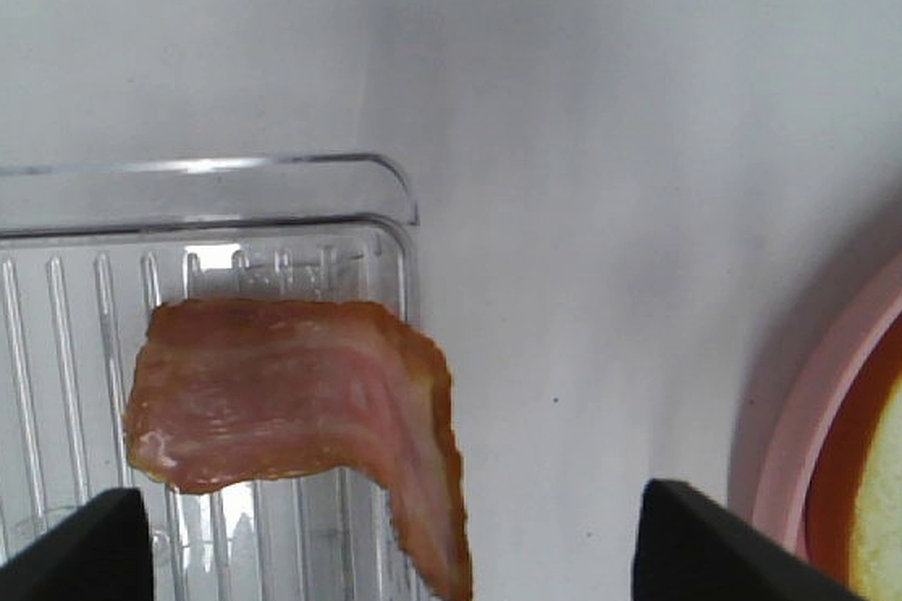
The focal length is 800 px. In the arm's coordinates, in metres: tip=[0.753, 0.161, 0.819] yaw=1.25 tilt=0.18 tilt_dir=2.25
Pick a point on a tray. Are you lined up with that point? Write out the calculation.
Tray: at (23, 277)
Spot straight below the gripper: (358, 406)
Gap right in the picture ≈ -0.080 m
Gap up in the picture ≈ 0.026 m
Picture right, in the arm's axes = (cos(yaw), sin(yaw)) = (cos(1.25), sin(1.25)) = (0.315, 0.949)
Picture up, in the arm's axes = (-sin(yaw), cos(yaw)) = (-0.949, 0.315)
Move = gap right · picture right + gap up · picture up = -0.080 · (0.315, 0.949) + 0.026 · (-0.949, 0.315) = (-0.050, -0.068) m
Goal = tip + move = (0.753, 0.161) + (-0.050, -0.068) = (0.703, 0.093) m
Length of the move = √((-0.050)² + (-0.068)²) = 0.084 m
Lined up (within 0.02 m)? 0.084 ≥ 0.02, so no
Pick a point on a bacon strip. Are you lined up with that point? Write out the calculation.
Bacon strip: at (252, 390)
Spot straight below the gripper: (358, 406)
Gap right in the picture ≈ -0.026 m
Gap up in the picture ≈ 0.001 m
Picture right, in the arm's axes = (cos(yaw), sin(yaw)) = (cos(1.25), sin(1.25)) = (0.315, 0.949)
Picture up, in the arm's axes = (-sin(yaw), cos(yaw)) = (-0.949, 0.315)
Move = gap right · picture right + gap up · picture up = -0.026 · (0.315, 0.949) + 0.001 · (-0.949, 0.315) = (-0.009, -0.024) m
Goal = tip + move = (0.753, 0.161) + (-0.009, -0.024) = (0.744, 0.137) m
Length of the move = √((-0.009)² + (-0.024)²) = 0.026 m
Lined up (within 0.02 m)? 0.026 ≥ 0.02, so no
